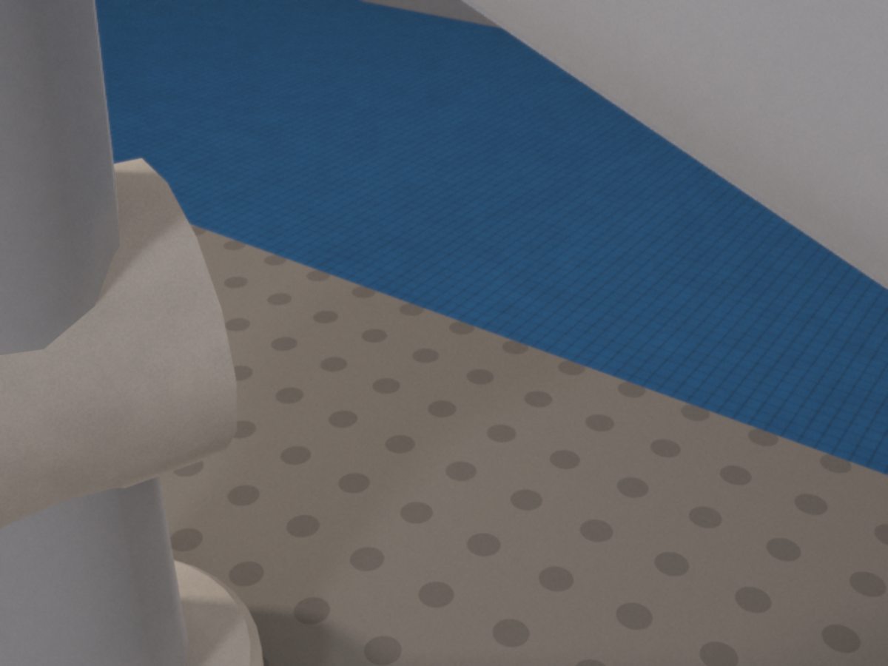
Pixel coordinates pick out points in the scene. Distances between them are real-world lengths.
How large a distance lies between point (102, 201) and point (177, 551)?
0.266 meters

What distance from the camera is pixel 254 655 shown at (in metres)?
0.418

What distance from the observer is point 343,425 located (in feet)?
1.968

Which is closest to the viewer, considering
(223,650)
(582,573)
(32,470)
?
(32,470)

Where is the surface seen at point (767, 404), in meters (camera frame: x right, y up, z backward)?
(0.548, -0.121, -1.815)

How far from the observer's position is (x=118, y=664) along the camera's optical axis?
1.200 ft

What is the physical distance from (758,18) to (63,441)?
0.763ft

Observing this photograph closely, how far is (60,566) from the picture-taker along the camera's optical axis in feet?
1.095

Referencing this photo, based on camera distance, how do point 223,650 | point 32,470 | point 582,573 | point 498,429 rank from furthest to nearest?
point 498,429, point 582,573, point 223,650, point 32,470

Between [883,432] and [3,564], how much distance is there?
1.661 metres

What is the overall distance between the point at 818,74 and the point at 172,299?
217 millimetres

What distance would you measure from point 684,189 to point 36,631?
237.2cm

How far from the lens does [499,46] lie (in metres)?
3.523

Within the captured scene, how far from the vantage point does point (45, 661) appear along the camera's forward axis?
351 millimetres

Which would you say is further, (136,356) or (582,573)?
(582,573)

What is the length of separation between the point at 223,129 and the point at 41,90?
2.713 metres

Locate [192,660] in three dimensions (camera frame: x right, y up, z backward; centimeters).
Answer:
(-9.7, -12.6, -41.3)

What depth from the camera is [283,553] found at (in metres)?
0.513

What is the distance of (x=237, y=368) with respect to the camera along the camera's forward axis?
648 millimetres

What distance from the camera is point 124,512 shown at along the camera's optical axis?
34.3cm

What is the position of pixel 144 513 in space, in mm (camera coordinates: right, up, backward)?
(-99, -60, -356)

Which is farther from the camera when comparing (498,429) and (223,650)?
(498,429)
